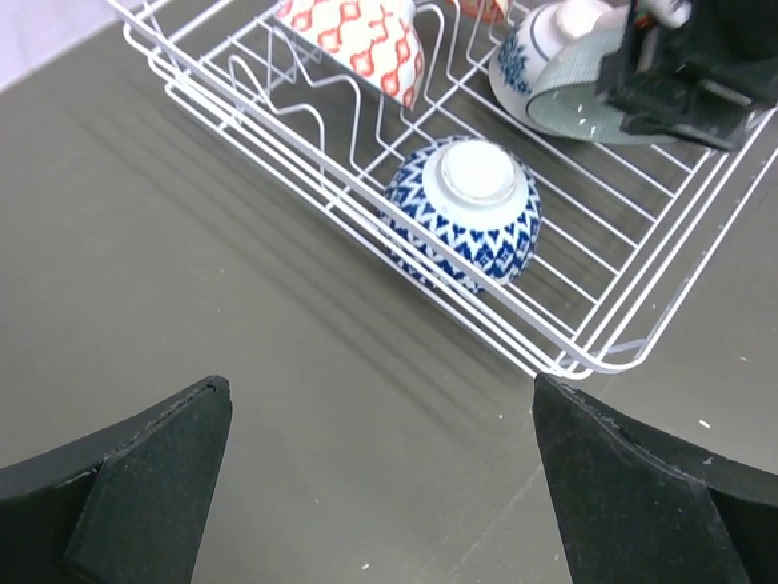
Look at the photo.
In the picture, would the blue floral bowl at (x=462, y=187) be moved right or left to get to the rack at (x=637, y=216)? Answer in JSON.
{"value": "right"}

Moving forward 0.13 m, would the gripper's fingertips stop short of the blue floral bowl at (x=462, y=187)? Answer in JSON.
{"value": true}

